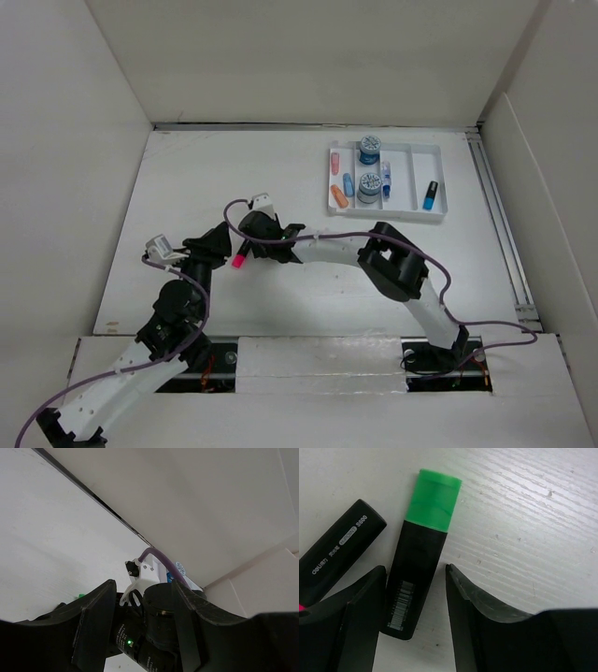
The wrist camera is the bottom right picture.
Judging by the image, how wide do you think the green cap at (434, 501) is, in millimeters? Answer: Looks like 25 mm.
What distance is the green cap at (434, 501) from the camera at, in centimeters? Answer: Close to 13.5 cm.
